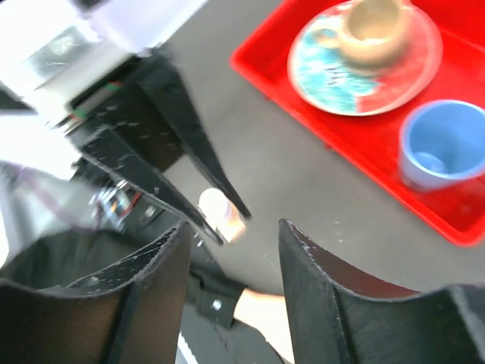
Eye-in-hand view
(1) Is the strip of image to the left of the tray at [366, 139] narrower than the strip to its right?
a) yes b) no
Solution: b) no
(2) If this photo were printed on thin paper and viewed from the back against a light, which side would the patterned plate at [319, 73] be on, right or left?
a) left b) right
Solution: a) left
